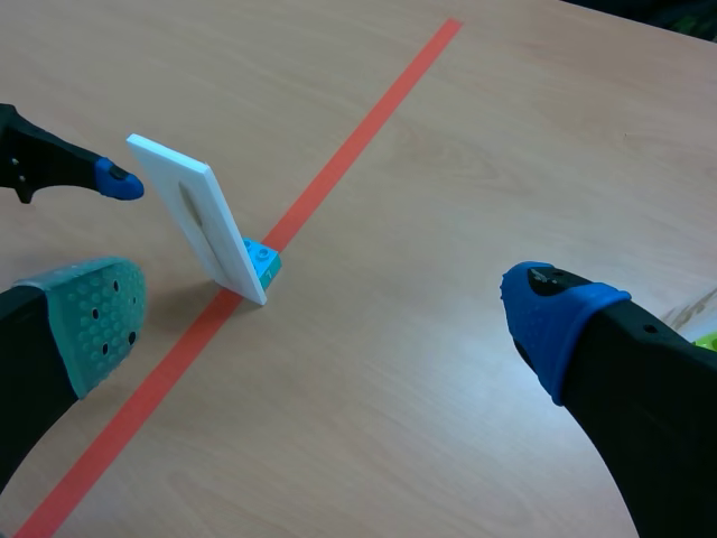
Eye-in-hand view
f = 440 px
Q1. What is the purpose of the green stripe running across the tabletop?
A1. The stripe is red, not green; its purpose is not evident.

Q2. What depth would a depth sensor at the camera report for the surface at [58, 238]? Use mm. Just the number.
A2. 381

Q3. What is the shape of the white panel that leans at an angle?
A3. The white panel is a flat, thin rectangle.

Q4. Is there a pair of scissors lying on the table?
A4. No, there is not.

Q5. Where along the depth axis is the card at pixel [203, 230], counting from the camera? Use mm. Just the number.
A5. 273

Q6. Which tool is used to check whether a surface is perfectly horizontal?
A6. A spirit level.

